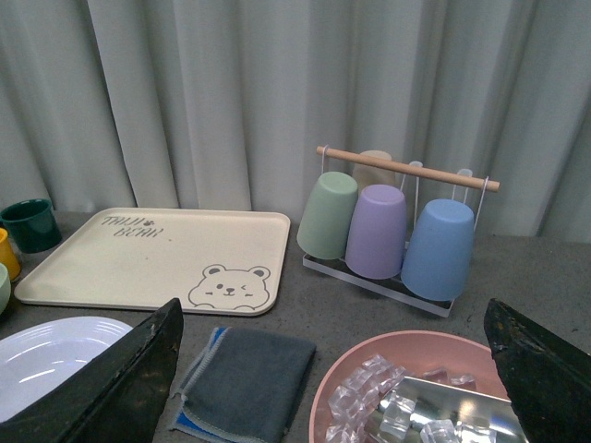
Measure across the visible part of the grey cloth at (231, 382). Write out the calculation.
Physical size ≈ 12.5 cm
Edge pixels: (189, 369), (297, 403)
Size in the image = √((297 − 189)² + (403 − 369)²) = 113 px
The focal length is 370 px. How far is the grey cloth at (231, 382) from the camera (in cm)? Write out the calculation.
Distance from the camera = focal length × physical size / size in the image = 370 × 12.5 / 113 = 40.9 cm
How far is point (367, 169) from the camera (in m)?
0.55
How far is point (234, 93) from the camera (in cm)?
60.3
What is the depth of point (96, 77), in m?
0.61
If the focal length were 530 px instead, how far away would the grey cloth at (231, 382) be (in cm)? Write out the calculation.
Distance from the camera = focal length × physical size / size in the image = 530 × 12.5 / 113 = 58.6 cm
